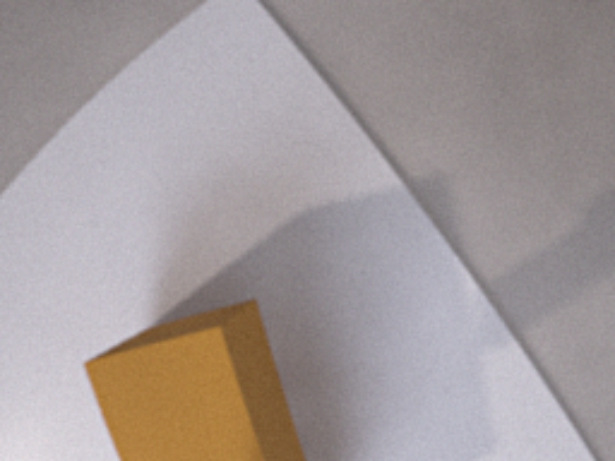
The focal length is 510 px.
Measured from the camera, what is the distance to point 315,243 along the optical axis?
8.31 inches

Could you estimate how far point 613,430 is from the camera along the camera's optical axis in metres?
0.202

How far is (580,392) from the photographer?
20.3 centimetres

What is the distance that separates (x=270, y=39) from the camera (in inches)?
8.33

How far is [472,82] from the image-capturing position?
8.13 inches

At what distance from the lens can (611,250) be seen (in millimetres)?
201

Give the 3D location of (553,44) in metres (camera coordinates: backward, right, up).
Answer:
(-0.202, 0.106, 0.087)

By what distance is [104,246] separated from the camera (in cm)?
22.0

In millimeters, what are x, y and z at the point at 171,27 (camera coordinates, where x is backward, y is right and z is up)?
(-219, -63, 93)

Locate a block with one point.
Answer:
[212,442]

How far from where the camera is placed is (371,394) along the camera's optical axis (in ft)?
0.688
